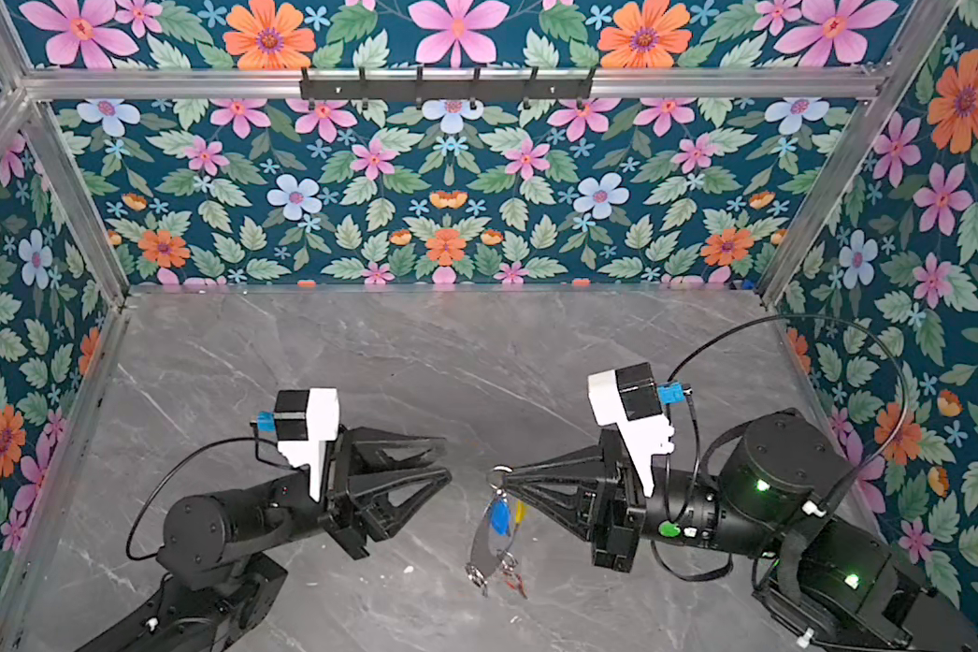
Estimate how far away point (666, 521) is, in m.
0.510
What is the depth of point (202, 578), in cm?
53.3
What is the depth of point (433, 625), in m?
0.867
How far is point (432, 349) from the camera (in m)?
1.148
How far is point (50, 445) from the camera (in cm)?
107.1
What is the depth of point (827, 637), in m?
0.459
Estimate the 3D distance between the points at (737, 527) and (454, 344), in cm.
69.0
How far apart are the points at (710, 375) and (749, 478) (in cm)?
71.0
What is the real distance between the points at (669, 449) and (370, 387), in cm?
64.4
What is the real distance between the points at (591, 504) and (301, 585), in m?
0.500
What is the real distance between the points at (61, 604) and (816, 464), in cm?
89.2
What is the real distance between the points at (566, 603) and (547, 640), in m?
0.055
